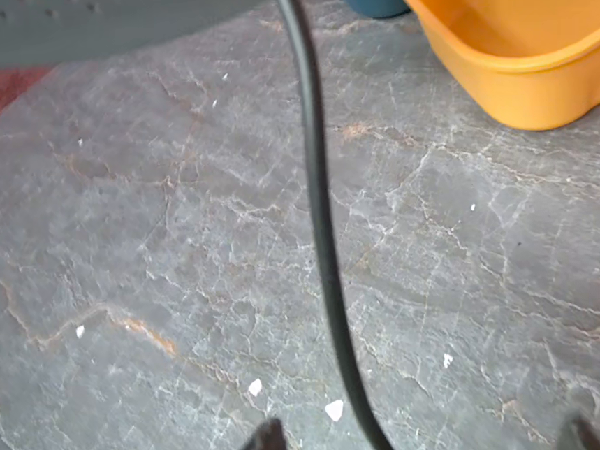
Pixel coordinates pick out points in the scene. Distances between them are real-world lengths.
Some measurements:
Query: Report the point-to-point distance between the point at (440, 344) and the point at (171, 407). Reply in plain English.
Result: Between the point at (440, 344) and the point at (171, 407), the distance is 0.153 meters.
Query: Where along the depth axis is the point at (369, 348), counting from the camera? Reply in plain English.
Result: The distance between the lens and the point at (369, 348) is 0.247 meters.
Query: How much distance lies between the point at (421, 150) and the point at (513, 406), point to point? Reply in plain English.
Result: The direct distance between the point at (421, 150) and the point at (513, 406) works out to 0.150 meters.
Query: Compute the depth of the point at (440, 344) in camera coordinates. Reply in plain English.
Result: Relative to the camera, the point at (440, 344) sits at a depth of 0.228 meters.
Query: Say how far the point at (335, 129) is from the point at (369, 348). Reply in plain English.
Result: As the crow flies, the point at (335, 129) to the point at (369, 348) is 0.152 meters.
Query: Guess how far the point at (513, 406) is from the lens. Reply in plain English.
Result: Relative to the camera, the point at (513, 406) sits at a depth of 0.199 meters.
Query: Distance of the point at (335, 129) from the lens? Reply in plain English.
Result: The point at (335, 129) sits 0.335 meters from the camera.
